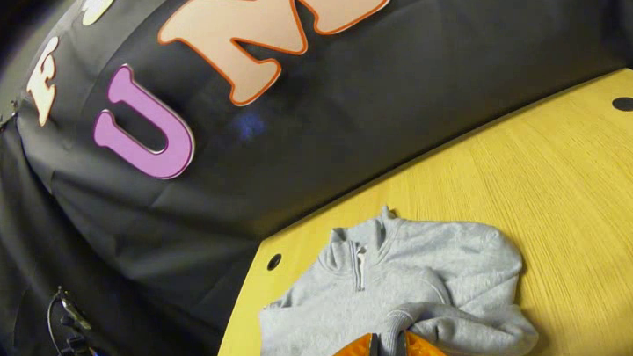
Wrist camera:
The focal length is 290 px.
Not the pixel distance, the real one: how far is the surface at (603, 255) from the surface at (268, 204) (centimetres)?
approximately 62.0 cm
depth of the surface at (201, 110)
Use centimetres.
approximately 50.7 cm
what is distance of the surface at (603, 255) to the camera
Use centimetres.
approximately 16.7 cm
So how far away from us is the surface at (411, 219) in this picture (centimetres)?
approximately 45.6 cm
